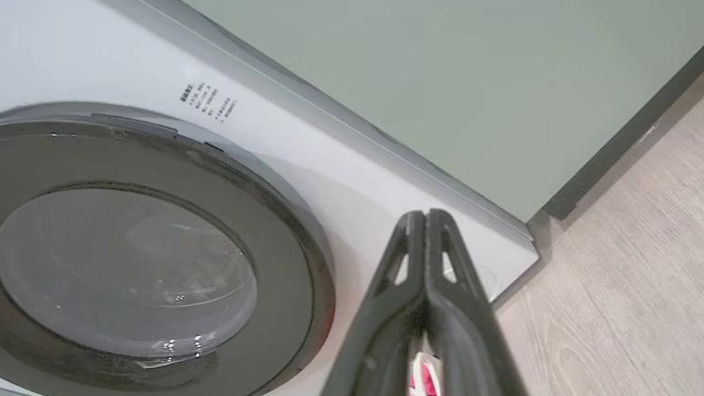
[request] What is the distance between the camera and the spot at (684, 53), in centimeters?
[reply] 49.2 cm
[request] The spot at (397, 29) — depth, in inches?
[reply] 18.5 in
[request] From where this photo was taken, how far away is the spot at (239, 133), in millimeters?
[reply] 512 mm
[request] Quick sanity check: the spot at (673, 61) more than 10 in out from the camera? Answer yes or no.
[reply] yes
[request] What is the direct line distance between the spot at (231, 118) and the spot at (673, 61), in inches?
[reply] 20.9 in
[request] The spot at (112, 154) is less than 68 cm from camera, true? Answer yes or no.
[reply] yes
